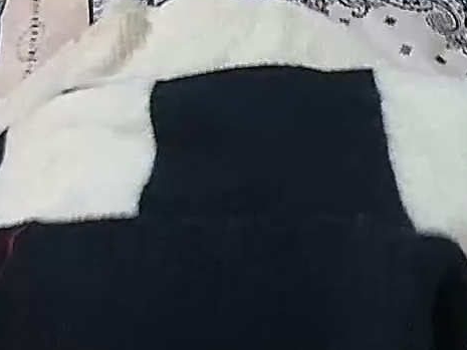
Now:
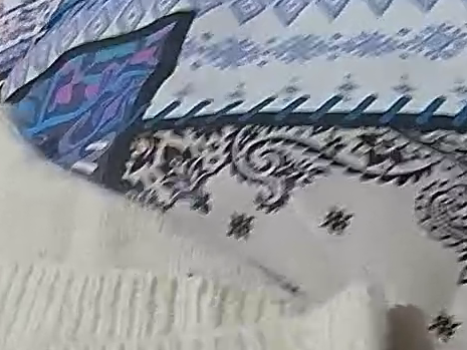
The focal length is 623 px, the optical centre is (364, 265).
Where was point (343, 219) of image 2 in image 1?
[393, 20]
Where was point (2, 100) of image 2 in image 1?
[156, 3]
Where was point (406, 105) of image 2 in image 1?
out of view
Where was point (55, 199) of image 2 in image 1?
[248, 6]
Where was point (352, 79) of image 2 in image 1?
out of view
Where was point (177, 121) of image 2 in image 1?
out of view
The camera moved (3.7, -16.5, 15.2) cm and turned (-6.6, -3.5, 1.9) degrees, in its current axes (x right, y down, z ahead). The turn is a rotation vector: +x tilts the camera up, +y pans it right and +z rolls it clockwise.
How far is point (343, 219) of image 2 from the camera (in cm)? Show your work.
Match in image 1: (393, 20)
Lens distortion: too large to triangulate
Estimated depth ≈ 16.2 cm
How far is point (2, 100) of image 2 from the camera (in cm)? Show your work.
Match in image 1: (156, 3)
Lens distortion: too large to triangulate
Estimated depth ≈ 26.1 cm
